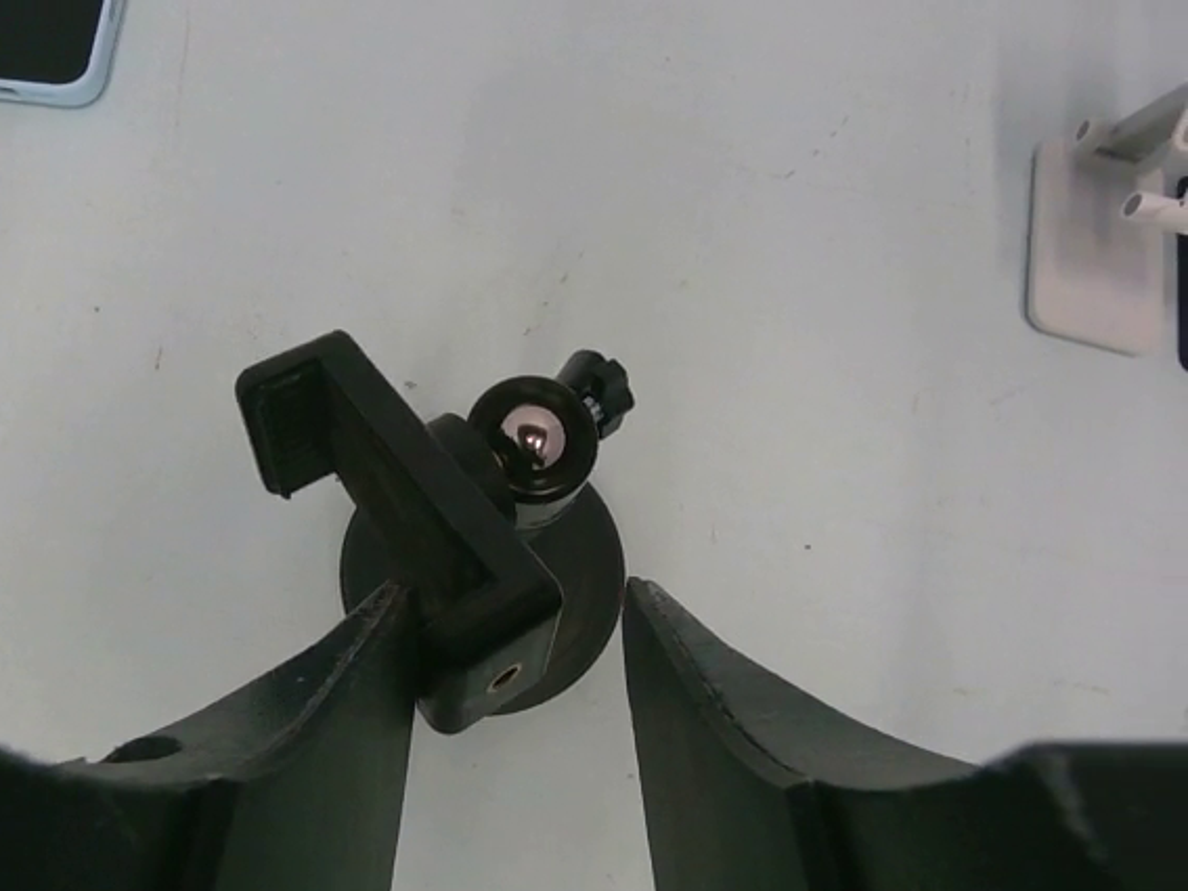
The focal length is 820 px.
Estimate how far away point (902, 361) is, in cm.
37.9
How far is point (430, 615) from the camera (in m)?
0.157
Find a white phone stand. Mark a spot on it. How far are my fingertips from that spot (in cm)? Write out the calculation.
Where the fingertips would meet: at (520, 601), depth ≈ 14.9 cm
White phone stand: at (1101, 214), depth ≈ 40.3 cm
Ahead = object depth - fingertip depth = 40.3 - 14.9 = 25.4 cm
Right of the fingertips ≈ 28.7 cm
Down from the fingertips ≈ -16.3 cm
Distance = √(ahead² + right² + down²) = √(25.4² + 28.7² + (-16.3)²) = 41.6 cm
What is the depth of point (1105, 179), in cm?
40.8
